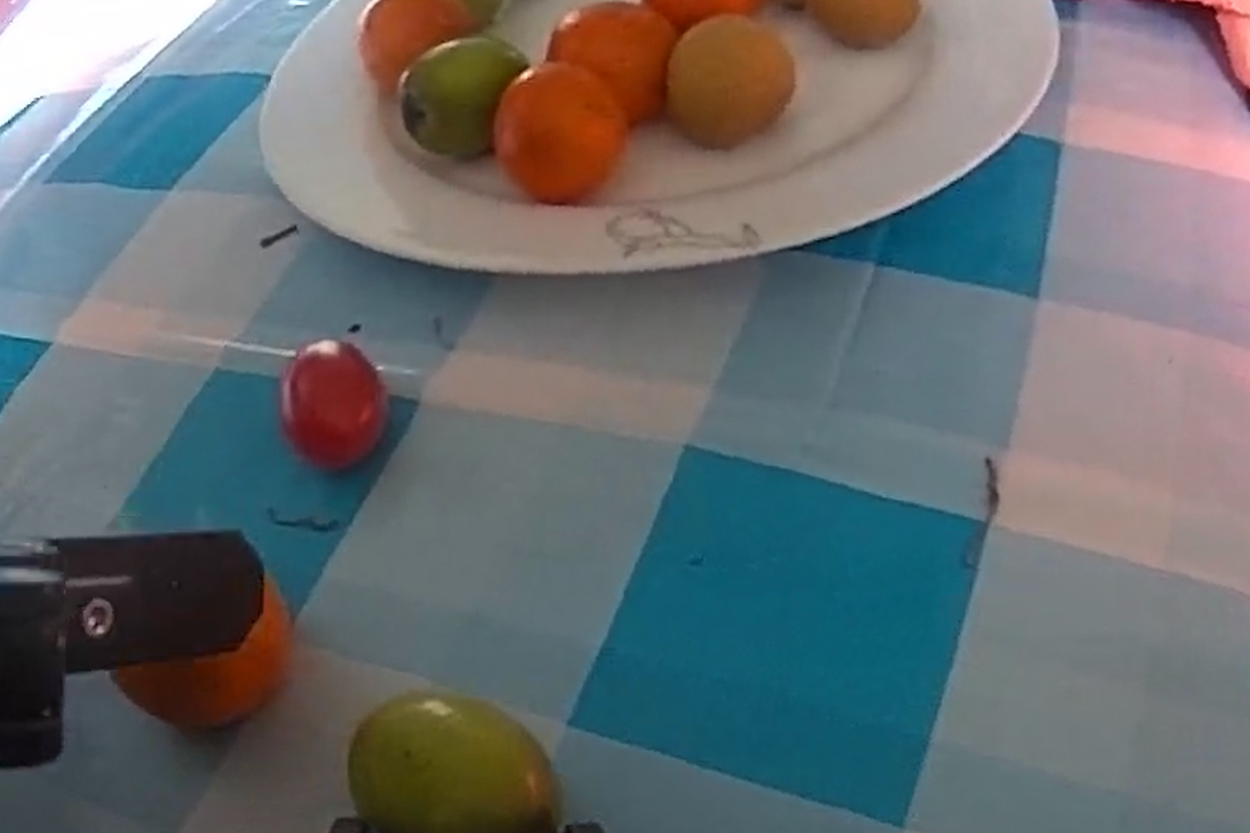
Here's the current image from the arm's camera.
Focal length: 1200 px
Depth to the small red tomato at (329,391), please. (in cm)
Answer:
22.8 cm
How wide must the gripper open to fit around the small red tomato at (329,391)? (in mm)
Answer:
22 mm
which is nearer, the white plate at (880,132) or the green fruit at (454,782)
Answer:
the green fruit
